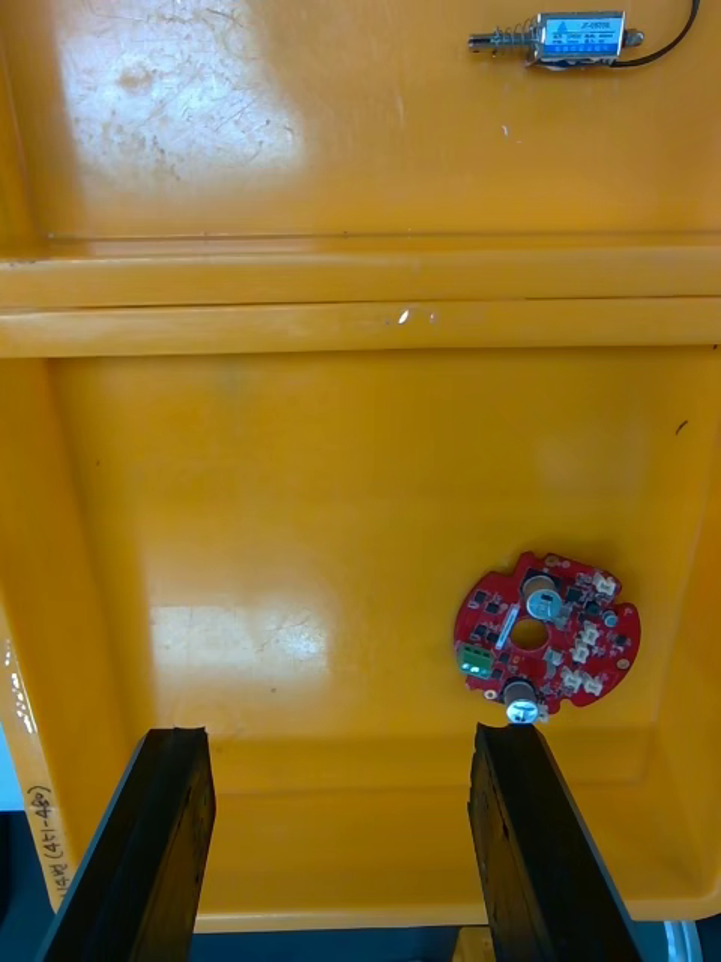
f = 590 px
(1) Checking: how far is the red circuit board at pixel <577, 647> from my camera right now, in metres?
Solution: 0.294 metres, roughly.
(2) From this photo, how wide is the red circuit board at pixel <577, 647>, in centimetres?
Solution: 8.9 centimetres or so.
